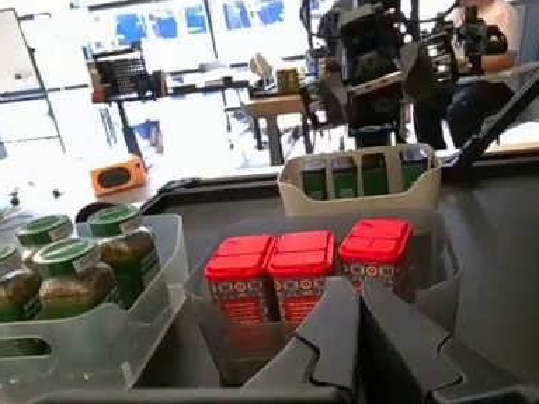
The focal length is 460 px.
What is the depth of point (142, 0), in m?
3.61
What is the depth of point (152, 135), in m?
3.65
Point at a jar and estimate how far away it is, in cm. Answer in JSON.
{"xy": [77, 288], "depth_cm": 33.2}
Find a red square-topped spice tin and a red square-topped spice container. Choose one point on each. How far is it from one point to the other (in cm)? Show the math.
Red square-topped spice tin: pixel (374, 246), depth ≈ 33.7 cm
Red square-topped spice container: pixel (237, 277), depth ≈ 34.5 cm
Offset across the image ≈ 10.5 cm
Depth offset = 34.5 - 33.7 = 0.8 cm
Total distance = √(offset across the image² + depth offset²) = √(10.5² + 0.8²) = 10.5 cm
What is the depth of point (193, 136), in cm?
367.9
